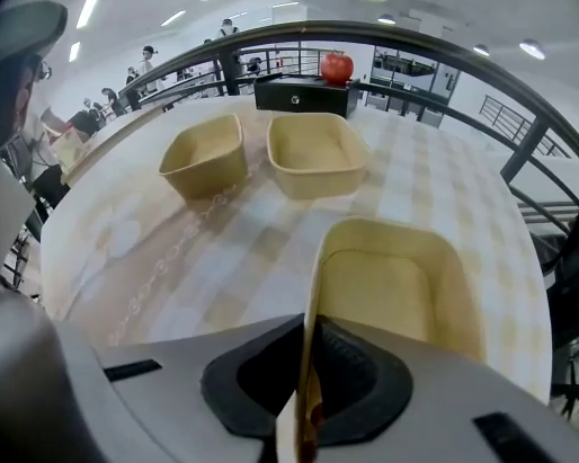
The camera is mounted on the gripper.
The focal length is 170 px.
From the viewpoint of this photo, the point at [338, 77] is 30 cm away.
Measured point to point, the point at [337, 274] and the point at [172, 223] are 20 cm apart.
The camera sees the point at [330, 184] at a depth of 19 cm.
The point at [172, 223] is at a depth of 20 cm.
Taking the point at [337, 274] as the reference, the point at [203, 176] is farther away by 5 cm.
